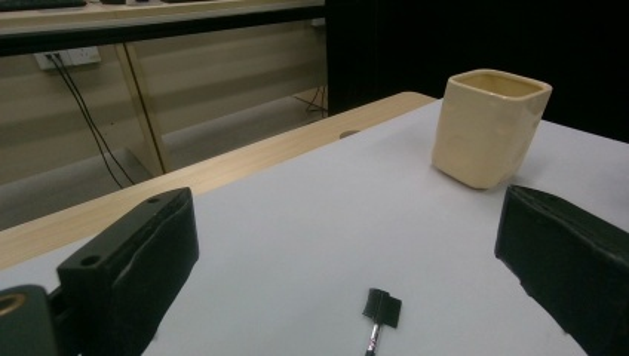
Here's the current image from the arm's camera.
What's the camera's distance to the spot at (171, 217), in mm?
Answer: around 78 mm
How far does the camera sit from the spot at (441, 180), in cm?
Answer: around 37.4 cm
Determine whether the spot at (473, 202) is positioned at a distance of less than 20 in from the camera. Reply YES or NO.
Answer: YES
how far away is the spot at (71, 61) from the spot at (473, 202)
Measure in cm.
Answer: around 128.8 cm
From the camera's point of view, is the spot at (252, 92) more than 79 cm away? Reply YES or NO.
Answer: YES
